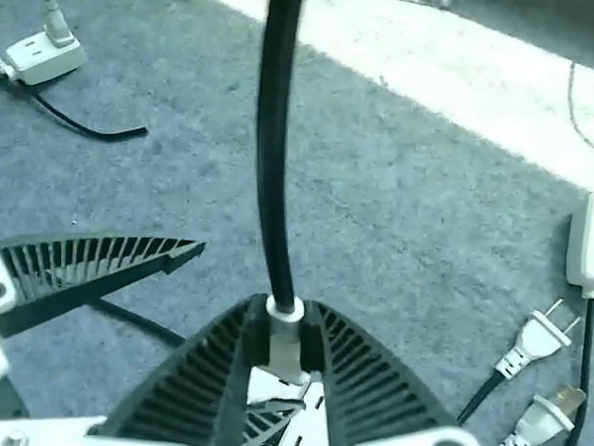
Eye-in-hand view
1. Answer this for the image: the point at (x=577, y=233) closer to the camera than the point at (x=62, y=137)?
yes
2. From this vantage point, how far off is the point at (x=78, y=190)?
316 millimeters
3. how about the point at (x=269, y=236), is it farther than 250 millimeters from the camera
no
